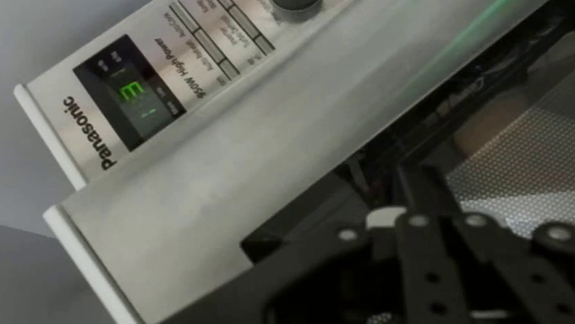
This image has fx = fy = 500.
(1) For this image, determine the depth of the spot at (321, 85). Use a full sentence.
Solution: Relative to the camera, the spot at (321, 85) sits at a depth of 21.3cm.
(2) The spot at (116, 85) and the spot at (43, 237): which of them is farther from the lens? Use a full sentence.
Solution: Checking the spot at (116, 85) against the spot at (43, 237), the farther from the camera turns out to be the spot at (43, 237).
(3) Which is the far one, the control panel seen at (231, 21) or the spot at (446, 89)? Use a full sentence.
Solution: Of the control panel seen at (231, 21) and the spot at (446, 89), the more remote from the camera is the control panel seen at (231, 21).
